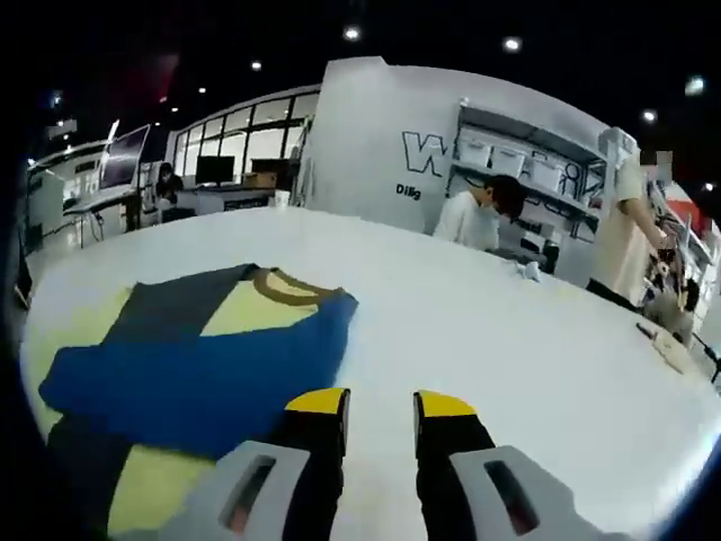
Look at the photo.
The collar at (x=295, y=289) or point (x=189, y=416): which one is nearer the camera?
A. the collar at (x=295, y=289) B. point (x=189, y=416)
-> B.
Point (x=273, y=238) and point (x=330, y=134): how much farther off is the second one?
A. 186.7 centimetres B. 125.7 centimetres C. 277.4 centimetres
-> A.
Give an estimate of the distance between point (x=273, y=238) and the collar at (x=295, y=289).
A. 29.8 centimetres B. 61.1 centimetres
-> A.
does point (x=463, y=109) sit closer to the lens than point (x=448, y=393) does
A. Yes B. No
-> B.
